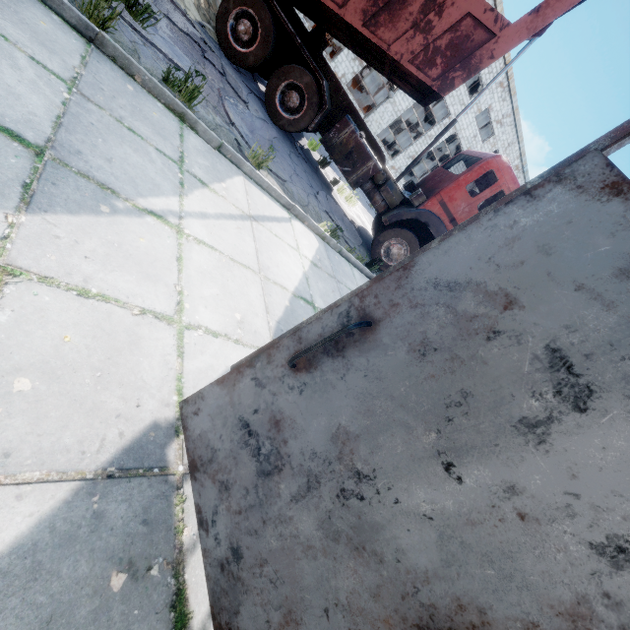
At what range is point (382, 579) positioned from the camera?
1093 millimetres

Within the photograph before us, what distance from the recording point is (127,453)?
5.32ft

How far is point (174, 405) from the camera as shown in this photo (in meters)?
1.96

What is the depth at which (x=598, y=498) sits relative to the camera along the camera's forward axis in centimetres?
83

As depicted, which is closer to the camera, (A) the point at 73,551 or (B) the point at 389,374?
(B) the point at 389,374

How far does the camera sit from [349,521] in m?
1.19

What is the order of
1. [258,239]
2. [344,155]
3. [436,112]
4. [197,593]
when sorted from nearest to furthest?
1. [197,593]
2. [258,239]
3. [344,155]
4. [436,112]

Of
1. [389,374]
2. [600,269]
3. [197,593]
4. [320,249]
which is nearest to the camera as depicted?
[600,269]

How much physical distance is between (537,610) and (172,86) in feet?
18.0

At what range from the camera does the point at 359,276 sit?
6992 mm

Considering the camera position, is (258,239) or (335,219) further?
(335,219)

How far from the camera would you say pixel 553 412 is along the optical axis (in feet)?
3.00

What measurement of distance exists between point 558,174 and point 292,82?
7673mm

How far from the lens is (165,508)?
64.5 inches

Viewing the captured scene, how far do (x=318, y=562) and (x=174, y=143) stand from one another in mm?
3989

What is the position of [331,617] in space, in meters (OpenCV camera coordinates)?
(0.06, 1.12, 1.17)

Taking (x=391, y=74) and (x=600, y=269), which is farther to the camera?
(x=391, y=74)

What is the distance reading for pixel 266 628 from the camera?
4.29ft

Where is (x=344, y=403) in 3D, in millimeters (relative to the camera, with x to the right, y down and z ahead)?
(118, 359, 1285)

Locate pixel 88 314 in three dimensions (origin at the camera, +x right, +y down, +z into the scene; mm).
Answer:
(-1305, -3, 1812)

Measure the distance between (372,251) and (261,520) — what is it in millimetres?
7756

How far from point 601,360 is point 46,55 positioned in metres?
4.11

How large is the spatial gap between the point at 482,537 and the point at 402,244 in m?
7.97
